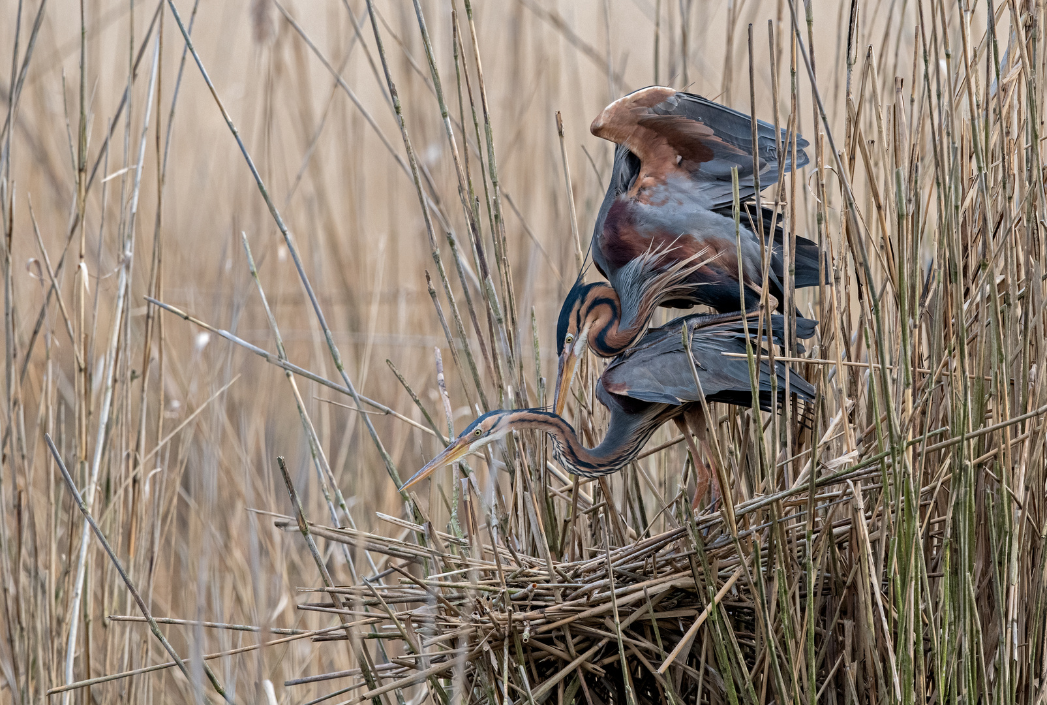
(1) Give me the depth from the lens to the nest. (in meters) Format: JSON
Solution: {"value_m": 2.09}
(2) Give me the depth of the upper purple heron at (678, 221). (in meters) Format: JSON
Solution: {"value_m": 2.18}
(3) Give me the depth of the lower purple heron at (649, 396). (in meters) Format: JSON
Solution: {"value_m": 2.05}
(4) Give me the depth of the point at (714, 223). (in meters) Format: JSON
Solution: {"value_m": 2.18}
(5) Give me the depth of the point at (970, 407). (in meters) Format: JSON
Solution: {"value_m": 1.95}
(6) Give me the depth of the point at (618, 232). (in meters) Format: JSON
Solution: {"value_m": 2.20}
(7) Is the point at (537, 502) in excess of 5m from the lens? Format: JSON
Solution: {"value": false}
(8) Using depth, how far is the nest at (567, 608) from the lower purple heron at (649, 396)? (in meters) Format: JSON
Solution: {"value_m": 0.32}
